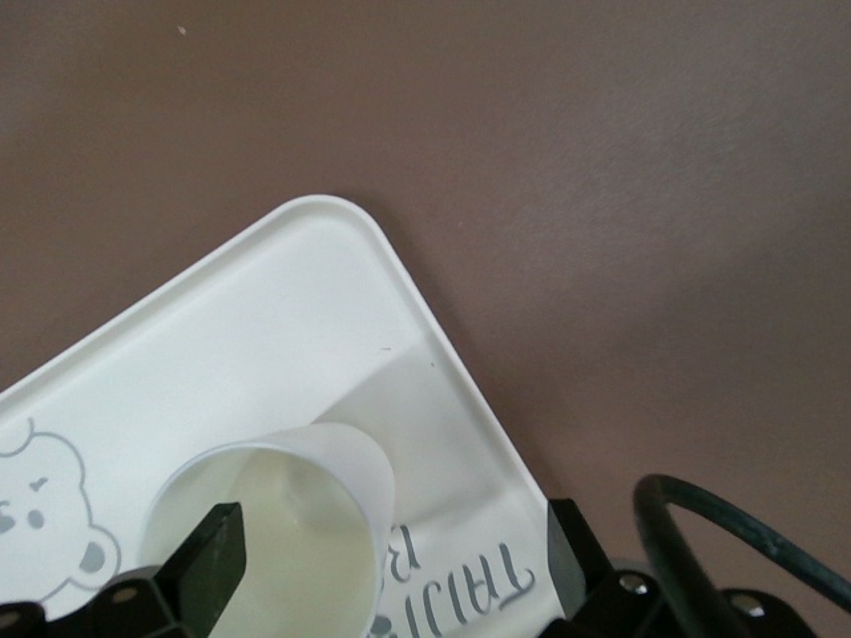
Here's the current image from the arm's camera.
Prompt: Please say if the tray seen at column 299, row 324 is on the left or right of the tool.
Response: Left.

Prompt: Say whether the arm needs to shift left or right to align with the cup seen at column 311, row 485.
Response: Left.

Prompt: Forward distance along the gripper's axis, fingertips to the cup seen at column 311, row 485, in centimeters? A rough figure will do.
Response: 6 cm.

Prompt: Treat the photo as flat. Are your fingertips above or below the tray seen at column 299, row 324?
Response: Below.

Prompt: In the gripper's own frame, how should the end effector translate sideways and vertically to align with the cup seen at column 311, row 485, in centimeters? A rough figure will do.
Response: 4 cm to the left; 2 cm down.

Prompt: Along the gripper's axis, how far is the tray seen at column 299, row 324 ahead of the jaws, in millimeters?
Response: 78 mm.

